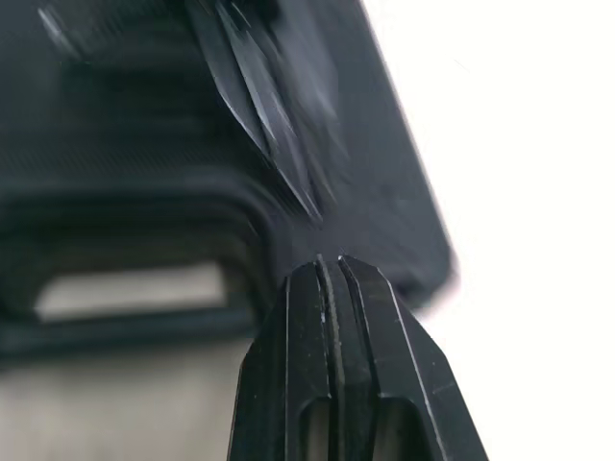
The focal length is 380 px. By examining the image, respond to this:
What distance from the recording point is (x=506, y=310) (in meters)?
0.170

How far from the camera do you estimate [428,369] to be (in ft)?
0.199

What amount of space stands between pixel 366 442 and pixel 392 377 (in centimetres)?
1.1

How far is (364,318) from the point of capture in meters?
0.067

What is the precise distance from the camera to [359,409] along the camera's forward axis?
57 millimetres

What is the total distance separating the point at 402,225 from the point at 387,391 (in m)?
0.081

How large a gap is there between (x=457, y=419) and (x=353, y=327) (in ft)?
0.069

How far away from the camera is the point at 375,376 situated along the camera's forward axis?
58 mm

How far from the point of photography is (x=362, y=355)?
0.062 metres

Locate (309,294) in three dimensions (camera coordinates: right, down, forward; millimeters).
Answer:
(0, 12, 72)

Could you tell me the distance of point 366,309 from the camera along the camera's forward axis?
0.224 ft

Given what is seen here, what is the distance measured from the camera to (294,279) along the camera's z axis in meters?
0.077

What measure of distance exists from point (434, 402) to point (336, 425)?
0.60 inches

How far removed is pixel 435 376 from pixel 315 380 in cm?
2.0

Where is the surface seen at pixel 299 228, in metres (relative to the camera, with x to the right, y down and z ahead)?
(-0.003, -0.001, 0.113)

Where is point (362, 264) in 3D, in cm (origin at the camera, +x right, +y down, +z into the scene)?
(1.2, 0.7, 8.4)

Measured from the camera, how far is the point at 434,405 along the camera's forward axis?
0.056m
